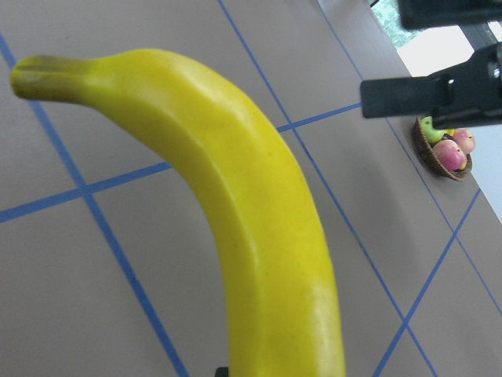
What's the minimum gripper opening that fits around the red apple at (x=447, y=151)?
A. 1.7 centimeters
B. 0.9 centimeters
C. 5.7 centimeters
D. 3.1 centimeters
C
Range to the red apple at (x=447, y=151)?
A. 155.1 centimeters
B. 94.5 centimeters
B
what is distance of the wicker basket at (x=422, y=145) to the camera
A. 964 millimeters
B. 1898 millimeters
A
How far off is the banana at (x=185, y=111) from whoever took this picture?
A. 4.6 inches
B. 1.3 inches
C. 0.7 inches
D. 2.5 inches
A
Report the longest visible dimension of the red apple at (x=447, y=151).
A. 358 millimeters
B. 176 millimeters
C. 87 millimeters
C
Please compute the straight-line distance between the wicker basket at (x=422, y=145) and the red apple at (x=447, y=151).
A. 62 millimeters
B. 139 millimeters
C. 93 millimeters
A
